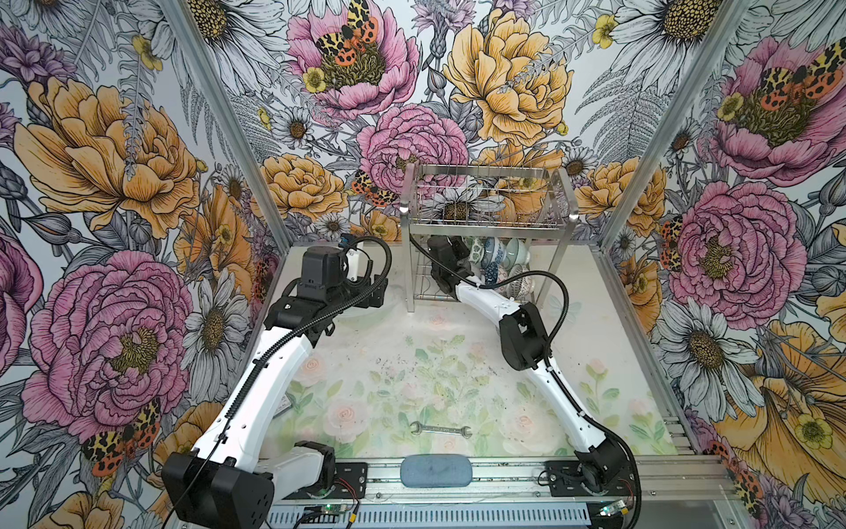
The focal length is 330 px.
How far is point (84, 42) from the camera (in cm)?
53.7
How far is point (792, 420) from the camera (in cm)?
63.9
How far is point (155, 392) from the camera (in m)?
0.68
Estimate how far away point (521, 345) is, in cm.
70.6
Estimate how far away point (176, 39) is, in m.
0.73
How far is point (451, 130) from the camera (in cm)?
94.6
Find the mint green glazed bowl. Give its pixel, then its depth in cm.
(516, 252), 105.1 cm
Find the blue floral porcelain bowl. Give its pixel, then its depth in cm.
(499, 247), 105.3 cm
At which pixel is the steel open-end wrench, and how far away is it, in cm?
(420, 427), 82.3 cm
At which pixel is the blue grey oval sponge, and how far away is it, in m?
(416, 471), 0.745 m
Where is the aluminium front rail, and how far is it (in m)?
(664, 478), 0.783 m
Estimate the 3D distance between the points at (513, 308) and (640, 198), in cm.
68.3
